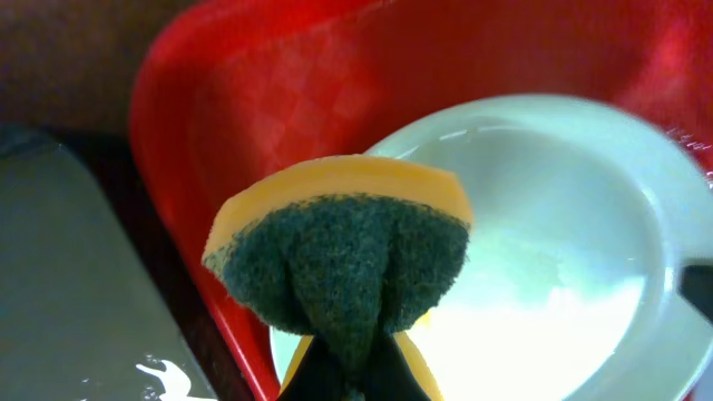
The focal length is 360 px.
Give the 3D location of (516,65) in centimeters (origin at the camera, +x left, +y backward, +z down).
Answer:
(-6.3, -14.2, -5.4)

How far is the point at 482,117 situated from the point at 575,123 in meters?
0.037

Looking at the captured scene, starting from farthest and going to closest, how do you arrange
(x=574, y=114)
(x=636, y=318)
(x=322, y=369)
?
(x=636, y=318) > (x=574, y=114) > (x=322, y=369)

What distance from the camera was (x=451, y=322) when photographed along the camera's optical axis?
167 mm

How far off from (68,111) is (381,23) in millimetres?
128

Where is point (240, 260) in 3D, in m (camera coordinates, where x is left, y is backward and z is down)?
(0.022, -0.066, 0.011)

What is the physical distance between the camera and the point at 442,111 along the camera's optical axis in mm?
143

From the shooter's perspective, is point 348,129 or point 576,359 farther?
point 576,359

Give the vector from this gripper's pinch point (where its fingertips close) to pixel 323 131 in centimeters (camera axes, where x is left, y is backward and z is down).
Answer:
(1.3, -5.1, -6.2)

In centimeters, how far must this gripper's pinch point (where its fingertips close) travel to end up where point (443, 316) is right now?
8.4

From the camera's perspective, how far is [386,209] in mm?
65

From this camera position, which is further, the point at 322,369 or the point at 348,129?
the point at 348,129

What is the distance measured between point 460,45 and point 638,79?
0.075m

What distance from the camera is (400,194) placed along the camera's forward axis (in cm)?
6.7

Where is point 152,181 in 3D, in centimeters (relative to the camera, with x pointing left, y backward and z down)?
(7.4, -12.9, -0.7)

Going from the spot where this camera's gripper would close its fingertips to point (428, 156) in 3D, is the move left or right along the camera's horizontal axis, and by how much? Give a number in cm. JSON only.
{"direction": "right", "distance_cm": 2.9}

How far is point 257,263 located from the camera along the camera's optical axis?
0.067 m

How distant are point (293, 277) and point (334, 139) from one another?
88mm

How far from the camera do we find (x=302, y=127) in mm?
145

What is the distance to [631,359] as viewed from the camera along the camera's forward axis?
0.176 meters

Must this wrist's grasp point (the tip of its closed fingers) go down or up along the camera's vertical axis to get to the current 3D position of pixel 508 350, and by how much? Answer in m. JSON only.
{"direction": "down", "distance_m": 0.038}

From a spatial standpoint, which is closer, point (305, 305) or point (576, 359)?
point (305, 305)

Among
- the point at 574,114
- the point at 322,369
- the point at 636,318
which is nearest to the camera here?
the point at 322,369

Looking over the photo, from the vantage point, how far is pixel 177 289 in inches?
5.20

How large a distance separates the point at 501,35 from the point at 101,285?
196mm

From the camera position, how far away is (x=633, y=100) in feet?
0.485

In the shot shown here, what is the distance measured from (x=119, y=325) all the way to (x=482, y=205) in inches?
6.60
